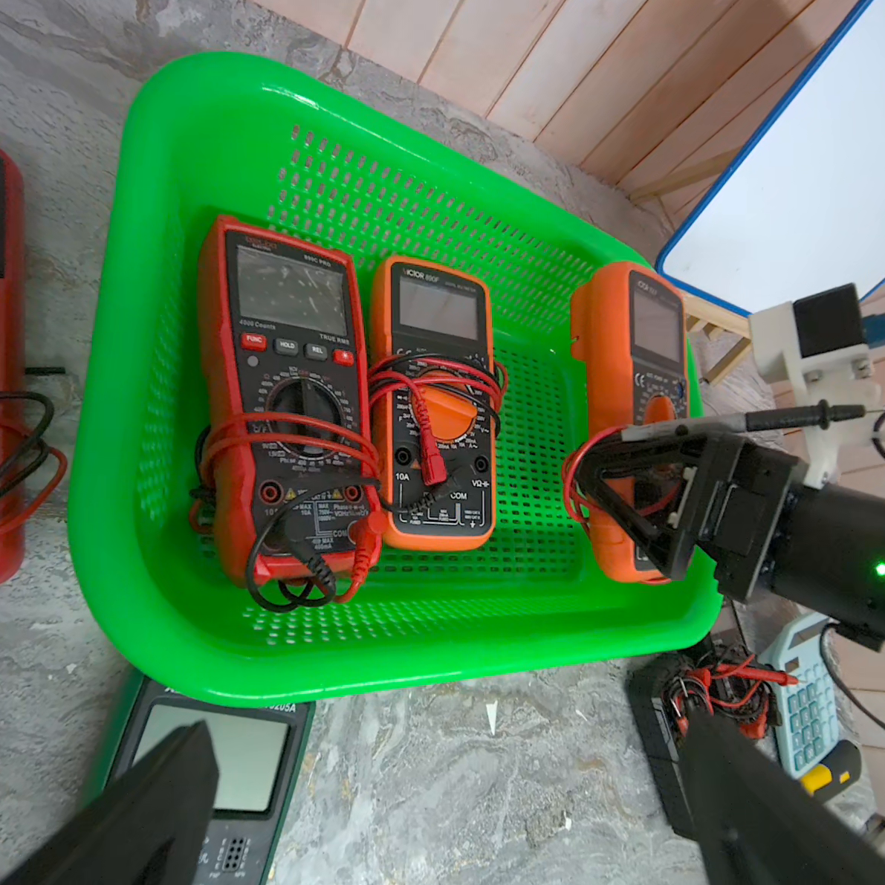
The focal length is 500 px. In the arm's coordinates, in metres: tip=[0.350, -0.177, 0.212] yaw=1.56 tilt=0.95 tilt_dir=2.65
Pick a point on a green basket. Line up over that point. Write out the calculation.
Green basket: pixel (245, 140)
Going straight down, the gripper lands at: (290, 694)
Offset right in the image: about -0.041 m
Offset up in the image: about 0.227 m
Image right, in the arm's axes = (cos(yaw), sin(yaw)) = (cos(1.56), sin(1.56)) = (0.011, 1.000)
Image up, in the arm's axes = (-sin(yaw), cos(yaw)) = (-1.000, 0.011)
Move = offset right * image right + offset up * image up = -0.041 * (0.011, 1.000) + 0.227 * (-1.000, 0.011) = (-0.227, -0.039) m
New position = tip + move = (0.350, -0.177) + (-0.227, -0.039) = (0.123, -0.216) m
Distance to move = sqrt((-0.227)^2 + (-0.039)^2) = 0.230 m
Lined up already (within 0.02 m)? 0.230 >= 0.02, so no
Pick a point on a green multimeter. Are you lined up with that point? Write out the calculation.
Green multimeter: pixel (260, 738)
Going straight down, the gripper lands at: (290, 694)
Offset right in the image: about 0.009 m (as if seen from straight overhead; perspective puts the point's pixel left of the landing spot)
Offset up in the image: about -0.023 m
Image right, in the arm's axes = (cos(yaw), sin(yaw)) = (cos(1.56), sin(1.56)) = (0.011, 1.000)
Image up, in the arm's axes = (-sin(yaw), cos(yaw)) = (-1.000, 0.011)
Move = offset right * image right + offset up * image up = 0.009 * (0.011, 1.000) + (-0.023) * (-1.000, 0.011) = (0.023, 0.009) m
New position = tip + move = (0.350, -0.177) + (0.023, 0.009) = (0.373, -0.168) m
Distance to move = sqrt(0.023^2 + 0.009^2) = 0.025 m
Lined up (within 0.02 m)? 0.025 >= 0.02, so no
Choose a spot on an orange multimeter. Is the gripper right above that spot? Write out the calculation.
Orange multimeter: pixel (428, 332)
Going straight down, the gripper lands at: (290, 694)
Offset right in the image: about 0.077 m
Offset up in the image: about 0.184 m
Image right, in the arm's axes = (cos(yaw), sin(yaw)) = (cos(1.56), sin(1.56)) = (0.011, 1.000)
Image up, in the arm's axes = (-sin(yaw), cos(yaw)) = (-1.000, 0.011)
Move = offset right * image right + offset up * image up = 0.077 * (0.011, 1.000) + 0.184 * (-1.000, 0.011) = (-0.183, 0.079) m
New position = tip + move = (0.350, -0.177) + (-0.183, 0.079) = (0.167, -0.098) m
Distance to move = sqrt((-0.183)^2 + 0.079^2) = 0.199 m
Lined up (within 0.02 m)? 0.199 >= 0.02, so no
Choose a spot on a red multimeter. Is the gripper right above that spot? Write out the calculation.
Red multimeter: pixel (279, 305)
Going straight down, the gripper lands at: (290, 694)
Offset right in the image: about -0.013 m
Offset up in the image: about 0.165 m
Image right, in the arm's axes = (cos(yaw), sin(yaw)) = (cos(1.56), sin(1.56)) = (0.011, 1.000)
Image up, in the arm's axes = (-sin(yaw), cos(yaw)) = (-1.000, 0.011)
Move = offset right * image right + offset up * image up = -0.013 * (0.011, 1.000) + 0.165 * (-1.000, 0.011) = (-0.165, -0.011) m
New position = tip + move = (0.350, -0.177) + (-0.165, -0.011) = (0.185, -0.188) m
Distance to move = sqrt((-0.165)^2 + (-0.011)^2) = 0.165 m
Lined up (within 0.02 m)? 0.165 >= 0.02, so no
